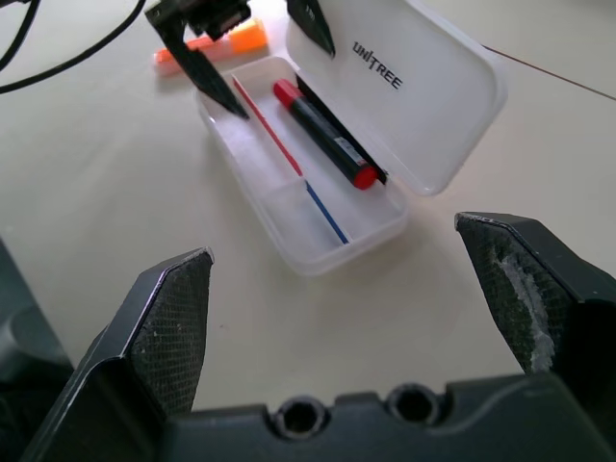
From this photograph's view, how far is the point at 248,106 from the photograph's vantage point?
32.4 centimetres

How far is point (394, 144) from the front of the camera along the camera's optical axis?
9.50 inches

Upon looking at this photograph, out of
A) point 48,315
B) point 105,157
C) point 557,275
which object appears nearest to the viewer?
point 557,275

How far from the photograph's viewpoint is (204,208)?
27.7cm

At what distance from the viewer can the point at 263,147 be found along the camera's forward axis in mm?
299

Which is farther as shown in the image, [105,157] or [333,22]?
[105,157]

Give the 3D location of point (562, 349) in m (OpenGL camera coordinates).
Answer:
(0.043, -0.020, -0.062)

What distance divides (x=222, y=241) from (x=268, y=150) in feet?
0.276

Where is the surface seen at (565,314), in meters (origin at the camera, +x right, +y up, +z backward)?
(0.042, -0.013, -0.060)

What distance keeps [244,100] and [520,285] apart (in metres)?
0.298

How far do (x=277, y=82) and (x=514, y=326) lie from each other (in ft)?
0.954

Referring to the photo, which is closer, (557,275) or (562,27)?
(557,275)

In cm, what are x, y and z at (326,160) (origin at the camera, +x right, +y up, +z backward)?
(1.8, 5.4, -28.7)

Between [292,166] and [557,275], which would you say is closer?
[557,275]

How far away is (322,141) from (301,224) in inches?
2.63

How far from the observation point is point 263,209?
258 mm

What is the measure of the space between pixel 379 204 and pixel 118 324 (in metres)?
0.218

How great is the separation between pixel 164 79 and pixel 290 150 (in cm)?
16.0

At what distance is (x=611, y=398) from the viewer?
0.189 ft

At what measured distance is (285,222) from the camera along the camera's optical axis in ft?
0.859

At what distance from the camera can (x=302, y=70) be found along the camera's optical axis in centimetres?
31.3

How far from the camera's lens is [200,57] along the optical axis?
0.266 metres

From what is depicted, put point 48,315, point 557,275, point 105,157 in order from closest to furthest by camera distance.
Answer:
point 557,275 → point 48,315 → point 105,157
